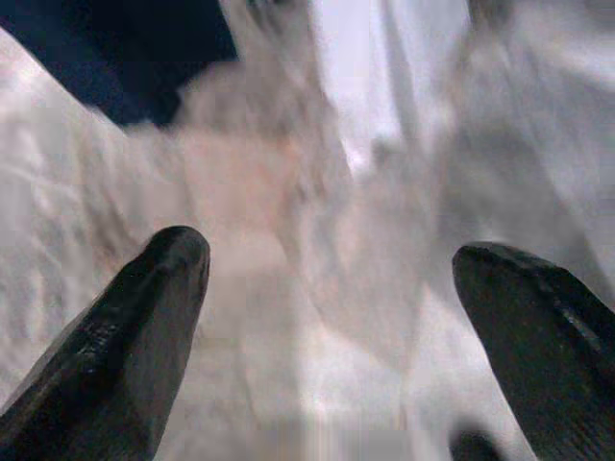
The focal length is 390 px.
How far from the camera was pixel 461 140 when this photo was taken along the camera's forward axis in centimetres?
67.7

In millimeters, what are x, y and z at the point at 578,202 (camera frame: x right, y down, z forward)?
(416, -41, 591)

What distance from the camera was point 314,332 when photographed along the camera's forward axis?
69.0 centimetres

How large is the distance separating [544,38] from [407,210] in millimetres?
408

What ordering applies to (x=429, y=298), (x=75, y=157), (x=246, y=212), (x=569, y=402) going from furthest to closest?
(x=75, y=157), (x=246, y=212), (x=429, y=298), (x=569, y=402)

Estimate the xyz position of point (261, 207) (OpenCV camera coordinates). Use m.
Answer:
(-0.097, -0.043, 0.801)

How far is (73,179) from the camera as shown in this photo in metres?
1.048

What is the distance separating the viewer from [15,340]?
956 millimetres

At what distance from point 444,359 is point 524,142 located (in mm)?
381

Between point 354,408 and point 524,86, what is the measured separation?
2.050 ft

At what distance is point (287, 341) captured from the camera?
2.309 feet

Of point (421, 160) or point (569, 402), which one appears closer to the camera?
point (569, 402)

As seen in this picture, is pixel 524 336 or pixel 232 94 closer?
pixel 524 336

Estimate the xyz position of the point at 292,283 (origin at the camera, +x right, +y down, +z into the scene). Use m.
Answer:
(-0.031, 0.104, 0.731)

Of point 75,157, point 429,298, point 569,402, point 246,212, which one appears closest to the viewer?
point 569,402

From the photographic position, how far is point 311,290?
714mm

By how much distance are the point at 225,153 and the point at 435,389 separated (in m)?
0.632

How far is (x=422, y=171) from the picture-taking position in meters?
0.689

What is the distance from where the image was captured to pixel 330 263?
71.4cm

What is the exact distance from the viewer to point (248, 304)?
0.752 meters

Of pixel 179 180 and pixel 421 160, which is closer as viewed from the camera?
pixel 421 160

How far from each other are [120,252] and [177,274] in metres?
0.919

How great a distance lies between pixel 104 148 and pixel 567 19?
3.570ft
